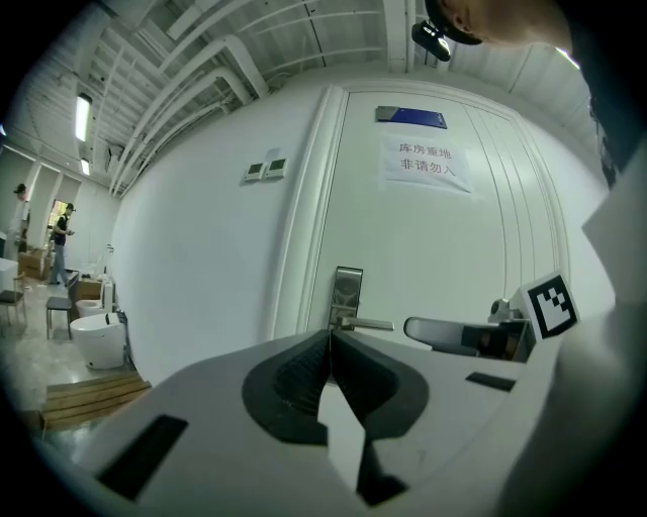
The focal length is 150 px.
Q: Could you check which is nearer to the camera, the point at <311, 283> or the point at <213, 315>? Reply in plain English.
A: The point at <311, 283>, I think.
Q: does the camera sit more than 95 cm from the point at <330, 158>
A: no
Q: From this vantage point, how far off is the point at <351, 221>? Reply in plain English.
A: Roughly 42.5 cm.
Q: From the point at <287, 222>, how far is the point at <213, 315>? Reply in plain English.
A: Somewhere around 45.6 cm.
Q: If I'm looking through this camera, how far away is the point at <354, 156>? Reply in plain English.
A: 46.2 cm from the camera.
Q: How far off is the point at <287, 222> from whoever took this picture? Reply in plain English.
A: Roughly 43.8 cm.
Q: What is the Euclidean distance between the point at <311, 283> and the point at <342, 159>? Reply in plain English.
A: Somewhere around 42.6 cm.
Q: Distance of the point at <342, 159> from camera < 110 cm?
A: yes
